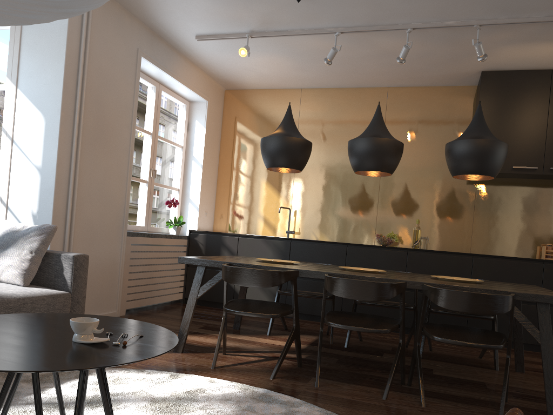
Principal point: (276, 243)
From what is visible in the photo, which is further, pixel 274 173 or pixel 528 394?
pixel 274 173

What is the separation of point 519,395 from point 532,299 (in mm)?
744

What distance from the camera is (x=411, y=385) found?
308 cm

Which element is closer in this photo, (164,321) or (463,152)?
(463,152)

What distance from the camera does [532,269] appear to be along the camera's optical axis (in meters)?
4.57

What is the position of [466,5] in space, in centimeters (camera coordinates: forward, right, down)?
(369, 147, -184)

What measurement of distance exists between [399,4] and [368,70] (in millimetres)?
1461

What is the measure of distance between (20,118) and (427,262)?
3.91m

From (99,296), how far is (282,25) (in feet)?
9.65

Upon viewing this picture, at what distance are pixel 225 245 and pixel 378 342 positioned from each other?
2.12m

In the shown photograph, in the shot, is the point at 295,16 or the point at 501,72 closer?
the point at 295,16

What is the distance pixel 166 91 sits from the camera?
17.9 ft

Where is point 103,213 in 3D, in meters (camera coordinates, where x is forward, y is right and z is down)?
(4.24, -1.53, -0.26)

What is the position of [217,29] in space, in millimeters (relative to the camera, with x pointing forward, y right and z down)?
(4511, -553, -2020)

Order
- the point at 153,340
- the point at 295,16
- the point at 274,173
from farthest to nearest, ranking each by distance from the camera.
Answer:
the point at 274,173 > the point at 295,16 > the point at 153,340

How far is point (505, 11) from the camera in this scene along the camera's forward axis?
3.73 m

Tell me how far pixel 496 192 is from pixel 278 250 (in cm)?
251

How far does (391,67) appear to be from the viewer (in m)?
5.09

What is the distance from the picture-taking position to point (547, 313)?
275 centimetres

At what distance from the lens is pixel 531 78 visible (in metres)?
4.81

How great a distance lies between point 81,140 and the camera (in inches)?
152

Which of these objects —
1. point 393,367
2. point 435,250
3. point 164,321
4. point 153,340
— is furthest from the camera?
point 435,250

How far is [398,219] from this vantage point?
5640 millimetres
